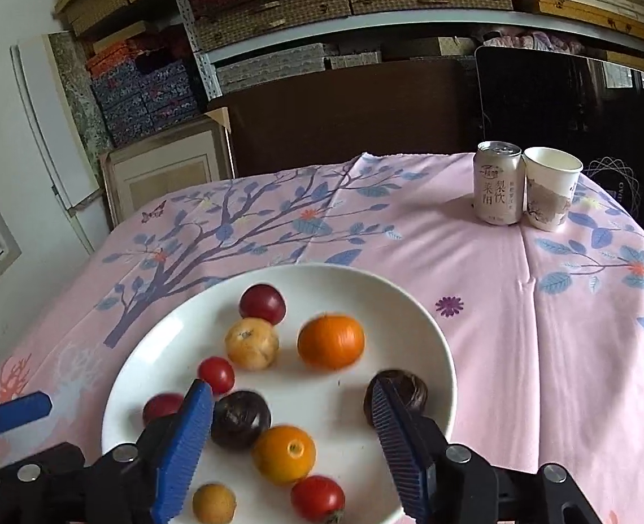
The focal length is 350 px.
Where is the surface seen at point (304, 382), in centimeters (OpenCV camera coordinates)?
(-1.3, 9.0, 24.9)

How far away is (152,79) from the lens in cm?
120.1

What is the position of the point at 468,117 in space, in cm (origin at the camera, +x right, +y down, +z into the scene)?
(48.3, -48.1, 100.2)

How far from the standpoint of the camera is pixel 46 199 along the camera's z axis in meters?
1.088

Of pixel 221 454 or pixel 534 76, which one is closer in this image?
pixel 221 454

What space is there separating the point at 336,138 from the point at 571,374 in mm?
1075

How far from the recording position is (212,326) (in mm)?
307

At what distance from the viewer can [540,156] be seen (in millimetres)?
346

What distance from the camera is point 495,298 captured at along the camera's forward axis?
28.9 cm

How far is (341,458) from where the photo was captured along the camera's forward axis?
195 millimetres

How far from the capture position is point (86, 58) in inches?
45.58

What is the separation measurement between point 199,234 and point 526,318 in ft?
1.450

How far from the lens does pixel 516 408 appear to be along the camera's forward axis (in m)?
0.198

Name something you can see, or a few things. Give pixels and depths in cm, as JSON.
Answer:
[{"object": "drink can", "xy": [497, 190], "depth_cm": 35.9}, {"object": "white plate", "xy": [409, 310], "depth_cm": 25.4}, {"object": "paper cup", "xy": [549, 186], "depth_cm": 32.0}]

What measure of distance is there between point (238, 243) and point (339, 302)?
0.219 m

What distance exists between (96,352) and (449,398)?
364mm

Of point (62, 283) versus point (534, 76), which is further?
point (62, 283)

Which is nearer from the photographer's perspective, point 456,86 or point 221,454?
point 221,454
